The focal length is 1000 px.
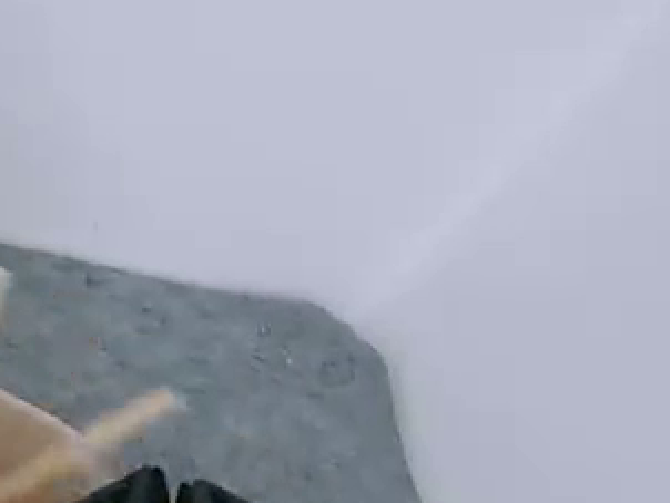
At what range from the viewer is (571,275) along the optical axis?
0.511 meters

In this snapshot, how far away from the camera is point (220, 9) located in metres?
0.433

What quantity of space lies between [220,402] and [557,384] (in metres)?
0.168

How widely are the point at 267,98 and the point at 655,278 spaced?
195 mm

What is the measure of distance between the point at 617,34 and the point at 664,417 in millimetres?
182

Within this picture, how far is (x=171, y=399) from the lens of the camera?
1.612ft

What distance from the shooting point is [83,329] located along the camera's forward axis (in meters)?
0.488

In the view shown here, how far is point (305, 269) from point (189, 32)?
0.635ft

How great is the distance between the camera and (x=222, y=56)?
45.3cm

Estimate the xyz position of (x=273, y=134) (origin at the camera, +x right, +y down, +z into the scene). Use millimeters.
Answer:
(-30, -58, 501)

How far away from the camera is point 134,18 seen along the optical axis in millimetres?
422

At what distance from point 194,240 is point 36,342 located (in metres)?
0.112

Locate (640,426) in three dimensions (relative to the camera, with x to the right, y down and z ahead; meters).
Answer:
(0.137, 0.080, 0.474)

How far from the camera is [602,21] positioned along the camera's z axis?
50.5 centimetres

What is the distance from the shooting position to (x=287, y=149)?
0.512 metres

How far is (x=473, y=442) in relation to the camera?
543 mm

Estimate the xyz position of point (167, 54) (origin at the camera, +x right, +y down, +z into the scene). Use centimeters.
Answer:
(-7.4, -8.7, 44.2)

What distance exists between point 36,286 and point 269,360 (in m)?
0.137
